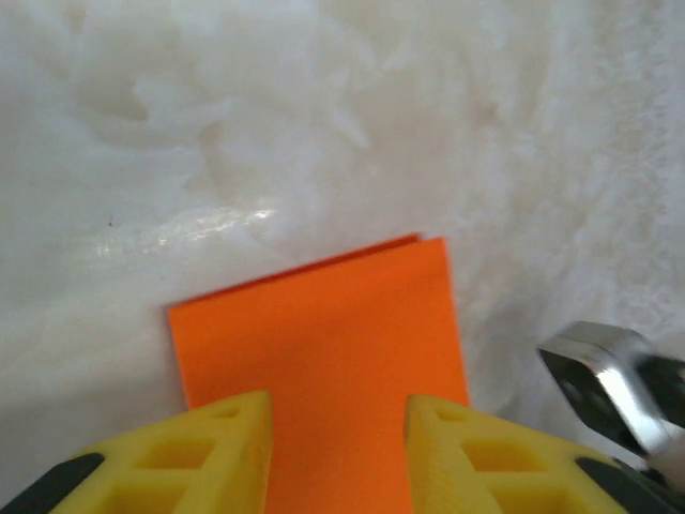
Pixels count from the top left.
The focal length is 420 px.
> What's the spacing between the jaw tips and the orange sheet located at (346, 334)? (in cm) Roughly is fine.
Roughly 4 centimeters.
